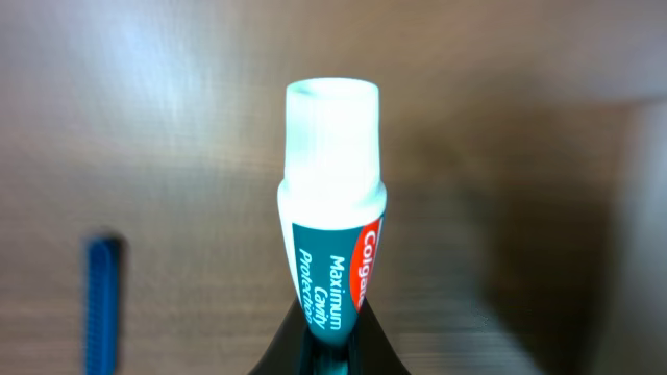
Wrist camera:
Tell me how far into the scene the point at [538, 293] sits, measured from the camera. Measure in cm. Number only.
18.4
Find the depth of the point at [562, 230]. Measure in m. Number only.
0.176
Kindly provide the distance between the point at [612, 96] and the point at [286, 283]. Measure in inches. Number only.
7.3
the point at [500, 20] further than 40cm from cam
no
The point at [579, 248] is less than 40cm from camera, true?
yes
